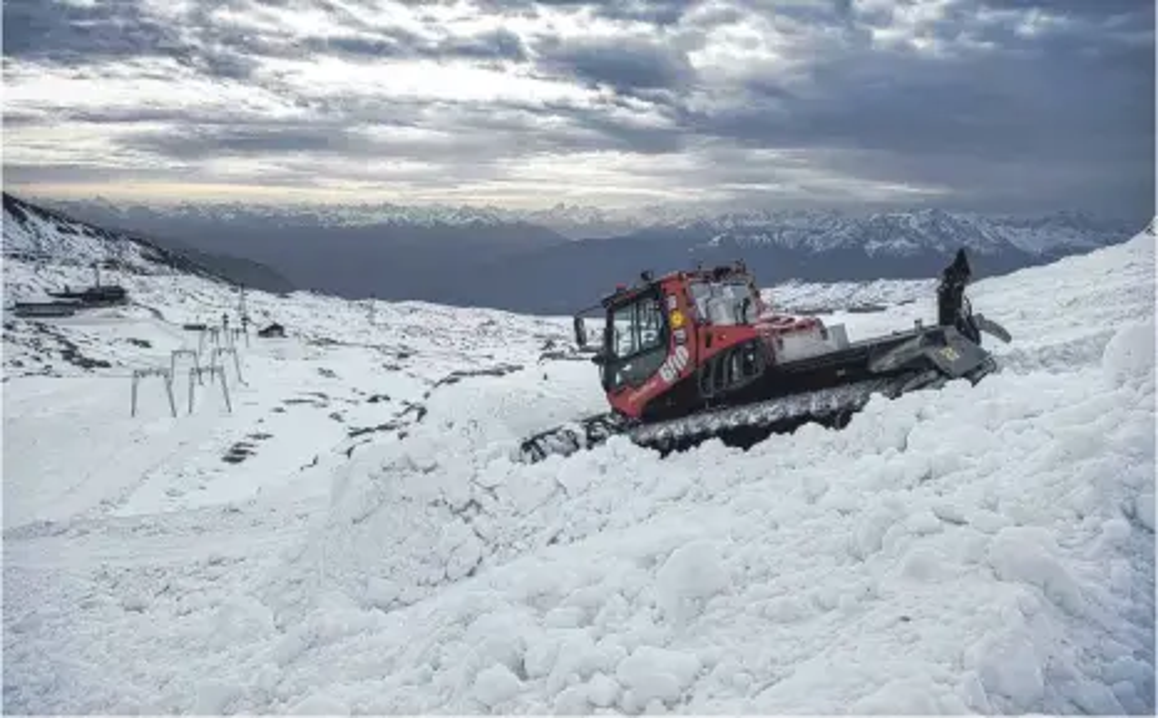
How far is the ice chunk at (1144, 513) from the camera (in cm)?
651.8
